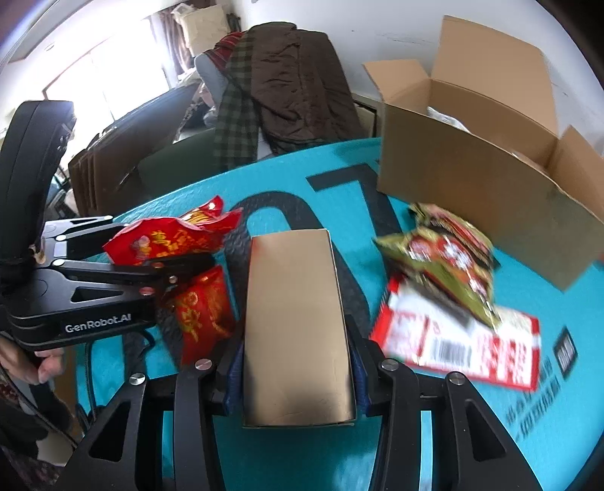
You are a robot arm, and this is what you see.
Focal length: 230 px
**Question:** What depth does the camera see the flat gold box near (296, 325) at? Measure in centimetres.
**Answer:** 9.5 cm

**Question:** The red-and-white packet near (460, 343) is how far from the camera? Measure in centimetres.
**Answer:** 10.5 cm

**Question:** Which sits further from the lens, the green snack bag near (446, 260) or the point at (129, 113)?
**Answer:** the point at (129, 113)

